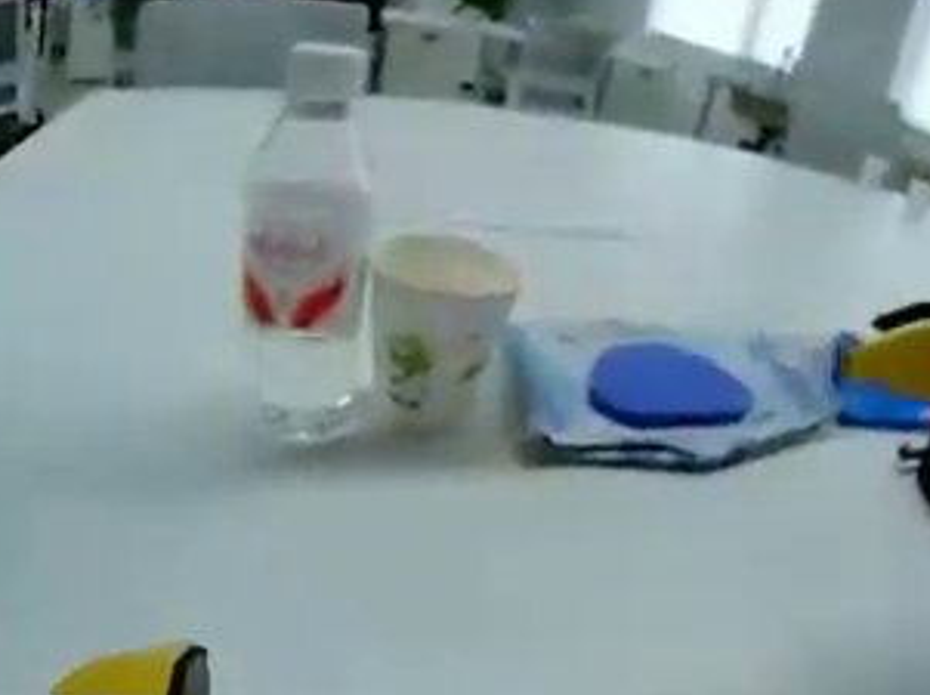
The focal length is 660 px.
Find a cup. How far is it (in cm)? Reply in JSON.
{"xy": [455, 319], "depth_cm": 28.6}
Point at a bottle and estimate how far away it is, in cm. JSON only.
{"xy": [304, 251], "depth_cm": 24.0}
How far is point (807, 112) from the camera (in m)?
1.46
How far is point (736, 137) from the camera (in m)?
3.10
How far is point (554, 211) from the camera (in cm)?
65.9
